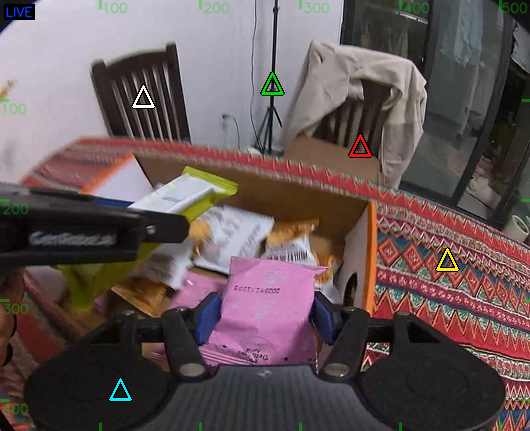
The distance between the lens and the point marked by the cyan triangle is 4.2 cm.
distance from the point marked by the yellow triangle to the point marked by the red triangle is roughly 80.3 cm
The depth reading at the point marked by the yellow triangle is 27.2 cm.
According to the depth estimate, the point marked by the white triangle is 70.8 cm from the camera.
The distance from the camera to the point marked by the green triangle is 132.4 cm.
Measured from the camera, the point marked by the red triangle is 93.8 cm away.
